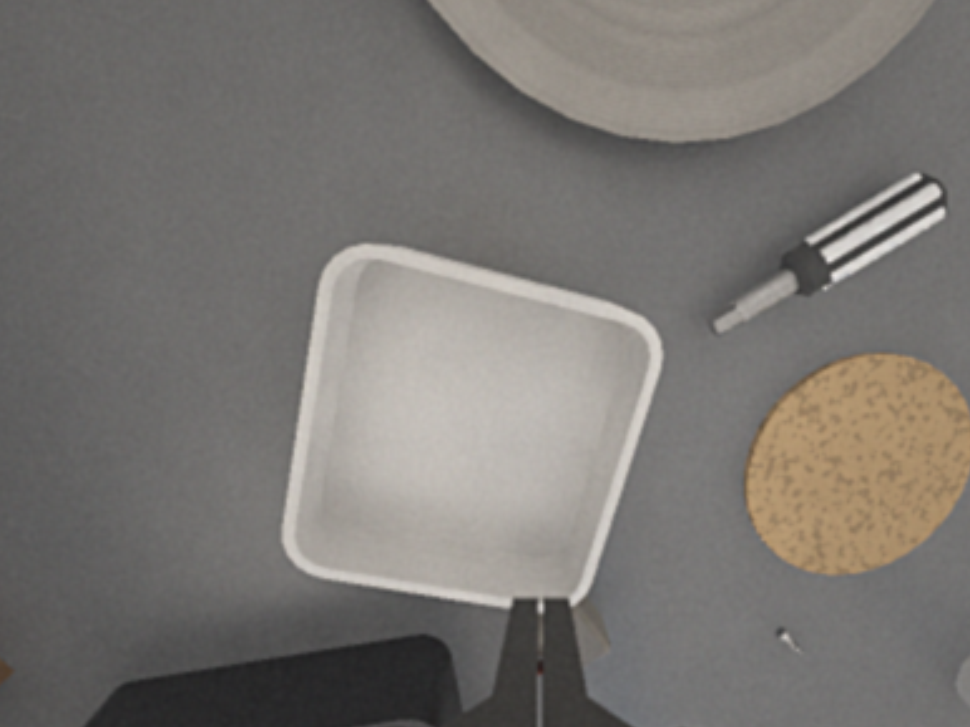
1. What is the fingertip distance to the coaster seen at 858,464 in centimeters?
The fingertips are 18.5 centimetres from the coaster seen at 858,464.
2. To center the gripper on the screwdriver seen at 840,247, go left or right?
Right!
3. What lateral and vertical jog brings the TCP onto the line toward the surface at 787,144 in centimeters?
Move the gripper 8.9 centimetres to the right and 10.2 centimetres up.
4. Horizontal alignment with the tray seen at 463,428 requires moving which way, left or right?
My answer: left.
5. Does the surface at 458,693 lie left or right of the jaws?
Should be left.
